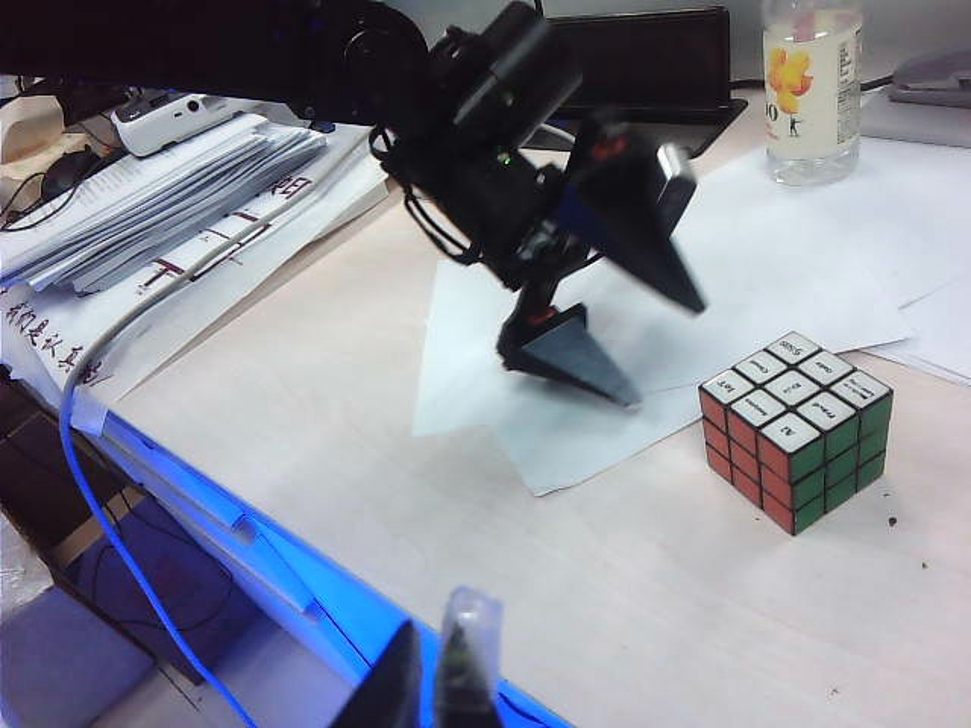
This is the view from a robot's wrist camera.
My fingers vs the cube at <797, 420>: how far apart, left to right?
Estimate: 13.5 centimetres right.
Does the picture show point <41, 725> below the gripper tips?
Yes.
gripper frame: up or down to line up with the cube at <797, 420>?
It's down in the gripper's frame.
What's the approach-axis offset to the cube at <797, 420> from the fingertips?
Close to 18.1 centimetres.
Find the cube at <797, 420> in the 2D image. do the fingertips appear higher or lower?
The fingertips are lower in the 2D image.
